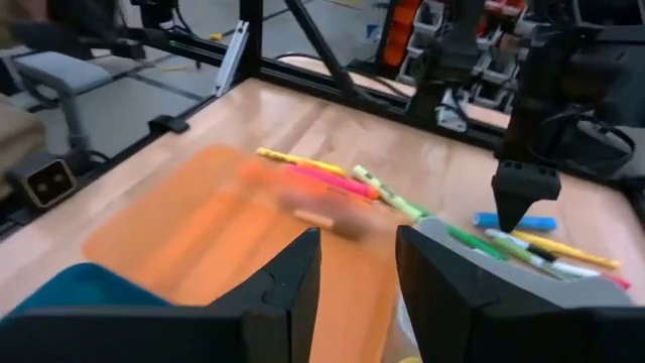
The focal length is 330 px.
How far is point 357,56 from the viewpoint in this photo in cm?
284.9

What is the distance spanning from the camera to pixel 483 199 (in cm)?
48.6

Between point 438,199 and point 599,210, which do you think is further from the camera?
point 599,210

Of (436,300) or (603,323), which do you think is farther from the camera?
(436,300)

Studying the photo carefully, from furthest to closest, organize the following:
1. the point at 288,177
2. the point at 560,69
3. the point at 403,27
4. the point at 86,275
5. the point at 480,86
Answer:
the point at 403,27 > the point at 480,86 > the point at 288,177 > the point at 560,69 > the point at 86,275

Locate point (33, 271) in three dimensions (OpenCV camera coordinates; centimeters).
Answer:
(-27.6, 8.4, 30.8)

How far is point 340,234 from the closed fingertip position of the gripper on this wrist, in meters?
0.287

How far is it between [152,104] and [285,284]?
230.6cm

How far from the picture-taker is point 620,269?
41.8 centimetres

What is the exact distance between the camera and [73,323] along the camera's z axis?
0.114 ft

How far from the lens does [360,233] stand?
39.6cm

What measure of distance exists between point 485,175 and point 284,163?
0.327 m

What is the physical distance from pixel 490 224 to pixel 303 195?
0.252 meters

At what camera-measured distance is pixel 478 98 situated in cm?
209.7

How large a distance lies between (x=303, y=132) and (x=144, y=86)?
2.108 meters

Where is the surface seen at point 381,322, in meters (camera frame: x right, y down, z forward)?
(0.056, 0.135, 0.318)

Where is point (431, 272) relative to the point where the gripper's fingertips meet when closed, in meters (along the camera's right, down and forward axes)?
(0.015, 0.002, -0.033)

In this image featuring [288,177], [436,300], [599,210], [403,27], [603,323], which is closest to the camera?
[603,323]

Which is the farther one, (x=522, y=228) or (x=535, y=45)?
(x=522, y=228)

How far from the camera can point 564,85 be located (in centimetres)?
29.6

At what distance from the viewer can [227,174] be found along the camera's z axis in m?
0.444

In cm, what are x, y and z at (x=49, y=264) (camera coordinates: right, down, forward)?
(-26.7, 7.9, 31.5)

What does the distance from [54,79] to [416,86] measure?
794 millimetres

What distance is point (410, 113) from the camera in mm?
610

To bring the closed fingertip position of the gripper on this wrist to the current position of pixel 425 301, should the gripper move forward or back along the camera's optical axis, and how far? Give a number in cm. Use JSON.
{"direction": "back", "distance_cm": 2.9}

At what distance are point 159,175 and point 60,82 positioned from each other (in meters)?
0.537

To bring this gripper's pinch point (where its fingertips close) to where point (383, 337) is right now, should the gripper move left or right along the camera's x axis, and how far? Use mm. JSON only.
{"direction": "right", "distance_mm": 46}
